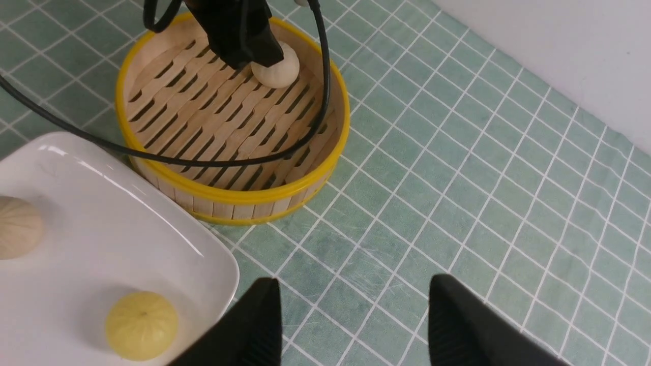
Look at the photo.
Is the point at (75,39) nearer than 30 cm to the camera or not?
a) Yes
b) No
b) No
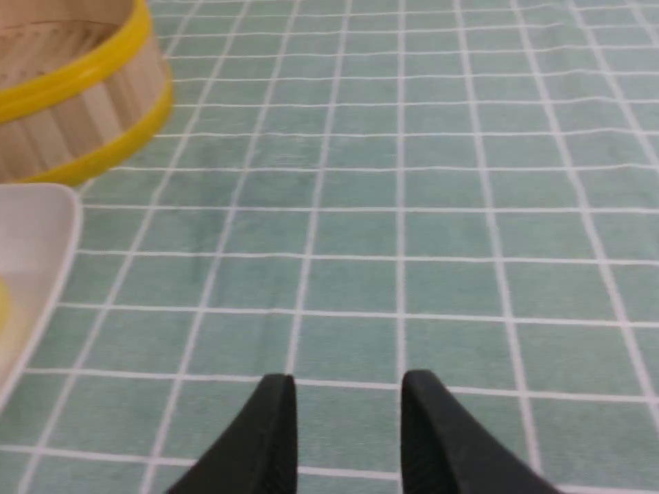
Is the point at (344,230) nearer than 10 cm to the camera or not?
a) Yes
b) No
b) No
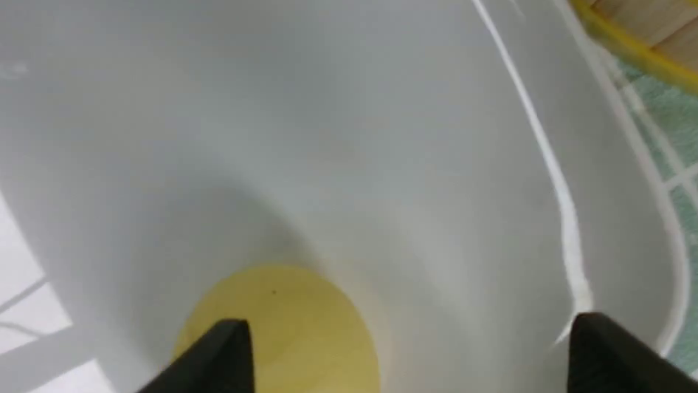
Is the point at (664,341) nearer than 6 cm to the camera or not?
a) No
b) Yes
a) No
